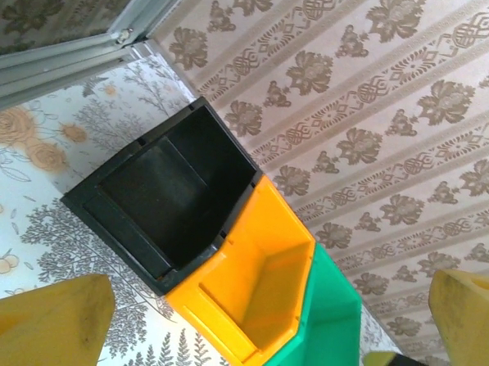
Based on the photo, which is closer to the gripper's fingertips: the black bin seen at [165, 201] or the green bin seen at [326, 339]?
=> black bin
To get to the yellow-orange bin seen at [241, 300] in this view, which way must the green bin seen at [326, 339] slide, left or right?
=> left
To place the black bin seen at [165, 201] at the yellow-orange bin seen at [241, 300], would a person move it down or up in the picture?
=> down
